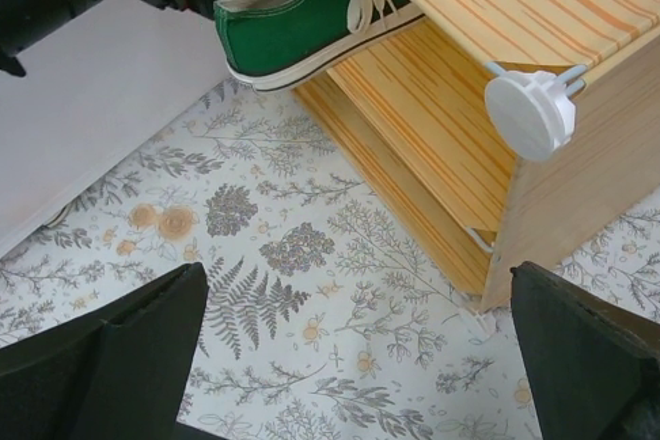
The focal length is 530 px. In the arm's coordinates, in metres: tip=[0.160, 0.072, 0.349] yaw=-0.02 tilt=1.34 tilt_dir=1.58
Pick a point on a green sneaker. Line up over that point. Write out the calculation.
Green sneaker: at (287, 33)
Where the gripper would land: (410, 410)
Error right in the picture ~ -0.074 m
Error up in the picture ~ 0.248 m
Picture right, in the arm's axes = (cos(yaw), sin(yaw)) = (cos(-0.02), sin(-0.02)) = (1.000, -0.020)
Picture up, in the arm's axes = (-sin(yaw), cos(yaw)) = (0.020, 1.000)
Move = error right * picture right + error up * picture up = -0.074 * (1.000, -0.020) + 0.248 * (0.020, 1.000) = (-0.069, 0.249) m
Goal = tip + move = (0.160, 0.072) + (-0.069, 0.249) = (0.091, 0.321) m
Distance to move = sqrt((-0.069)**2 + 0.249**2) = 0.258 m
Already lined up (within 0.02 m)? 0.258 >= 0.02, so no
